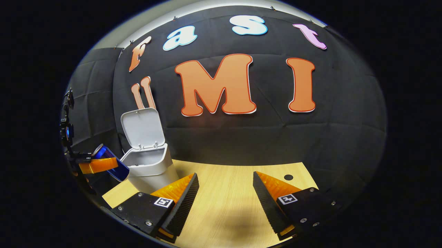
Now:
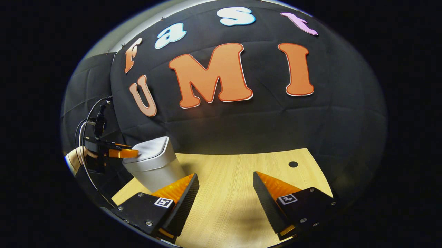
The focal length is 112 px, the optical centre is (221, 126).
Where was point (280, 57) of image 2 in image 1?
[286, 72]
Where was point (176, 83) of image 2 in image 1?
[181, 89]
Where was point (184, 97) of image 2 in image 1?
[186, 105]
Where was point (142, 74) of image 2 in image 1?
[146, 75]
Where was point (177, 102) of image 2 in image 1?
[179, 109]
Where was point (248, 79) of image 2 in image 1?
[253, 92]
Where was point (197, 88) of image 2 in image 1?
[201, 97]
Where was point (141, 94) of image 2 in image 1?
[142, 96]
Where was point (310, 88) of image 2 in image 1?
[312, 105]
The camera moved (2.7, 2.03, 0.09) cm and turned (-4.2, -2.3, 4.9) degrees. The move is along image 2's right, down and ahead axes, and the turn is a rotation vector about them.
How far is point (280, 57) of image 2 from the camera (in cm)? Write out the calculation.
Match in image 1: (286, 72)
Lens distortion: too large to triangulate
Estimated depth ≈ 36.5 cm
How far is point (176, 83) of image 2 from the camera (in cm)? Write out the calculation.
Match in image 1: (181, 89)
Lens distortion: too large to triangulate
Estimated depth ≈ 53.3 cm
